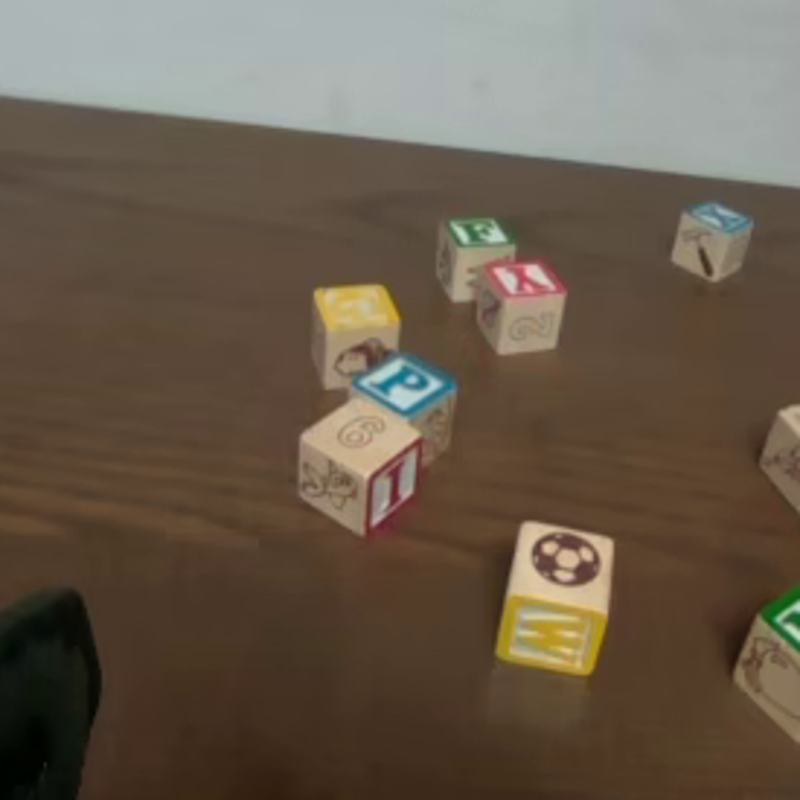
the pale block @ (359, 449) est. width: 4.3 cm.
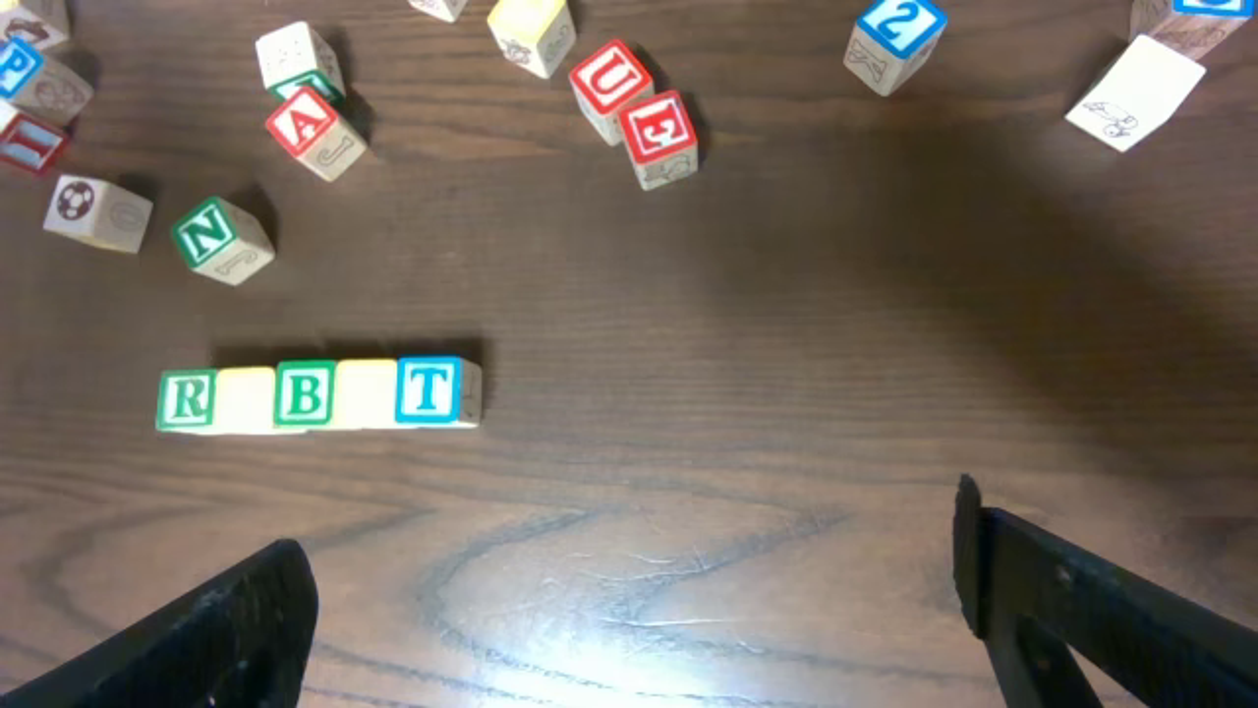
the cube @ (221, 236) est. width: 3.8 cm.
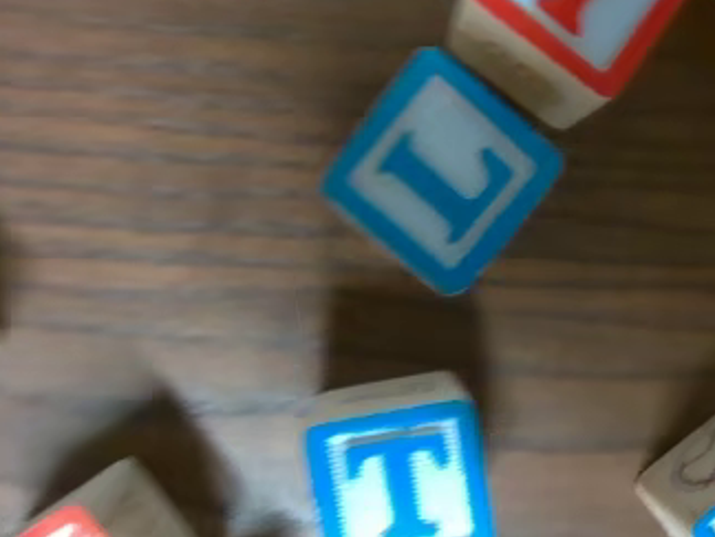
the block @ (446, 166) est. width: 3.1 cm.
